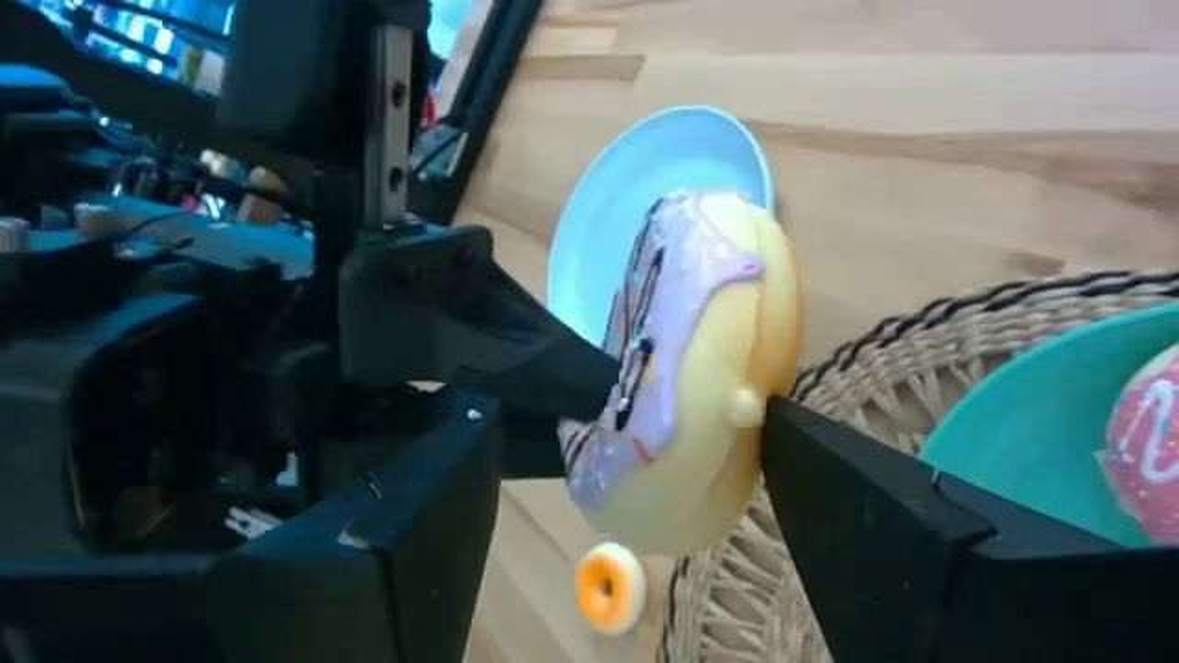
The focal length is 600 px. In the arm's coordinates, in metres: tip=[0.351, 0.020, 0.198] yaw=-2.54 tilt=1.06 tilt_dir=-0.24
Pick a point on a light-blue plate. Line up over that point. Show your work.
Light-blue plate: pixel (689, 148)
Going straight down, the gripper lands at: (1004, 492)
Error right in the image ≈ -0.131 m
Error up in the image ≈ 0.227 m
Image right, in the arm's axes = (cos(yaw), sin(yaw)) = (cos(-2.54), sin(-2.54)) = (-0.824, -0.566)
Image up, in the arm's axes = (-sin(yaw), cos(yaw)) = (0.566, -0.824)
Move = error right * image right + error up * image up = -0.131 * (-0.824, -0.566) + 0.227 * (0.566, -0.824) = (0.236, -0.113) m
Target = tip + move = (0.351, 0.020) + (0.236, -0.113) = (0.587, -0.093) m
Distance to move = sqrt(0.236^2 + (-0.113)^2) = 0.262 m
Lined up before the move (within 0.02 m)? 0.262 >= 0.02, so no
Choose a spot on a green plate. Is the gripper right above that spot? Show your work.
Green plate: pixel (1017, 439)
Going straight down, the gripper lands at: (1004, 492)
Error right in the image ≈ 0.014 m
Error up in the image ≈ 0.016 m
Image right, in the arm's axes = (cos(yaw), sin(yaw)) = (cos(-2.54), sin(-2.54)) = (-0.824, -0.566)
Image up, in the arm's axes = (-sin(yaw), cos(yaw)) = (0.566, -0.824)
Move = error right * image right + error up * image up = 0.014 * (-0.824, -0.566) + 0.016 * (0.566, -0.824) = (-0.002, -0.021) m
Target = tip + move = (0.351, 0.020) + (-0.002, -0.021) = (0.349, -0.001) m
Distance to move = sqrt((-0.002)^2 + (-0.021)^2) = 0.021 m
Lined up (within 0.02 m)? 0.021 >= 0.02, so no
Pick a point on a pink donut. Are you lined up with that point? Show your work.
Pink donut: pixel (1139, 457)
Going straight down, the gripper lands at: (1004, 492)
Error right in the image ≈ 0.047 m
Error up in the image ≈ 0.005 m
Image right, in the arm's axes = (cos(yaw), sin(yaw)) = (cos(-2.54), sin(-2.54)) = (-0.824, -0.566)
Image up, in the arm's axes = (-sin(yaw), cos(yaw)) = (0.566, -0.824)
Move = error right * image right + error up * image up = 0.047 * (-0.824, -0.566) + 0.005 * (0.566, -0.824) = (-0.036, -0.031) m
Target = tip + move = (0.351, 0.020) + (-0.036, -0.031) = (0.315, -0.011) m
Distance to move = sqrt((-0.036)^2 + (-0.031)^2) = 0.048 m
Lined up (within 0.02 m)? 0.048 >= 0.02, so no
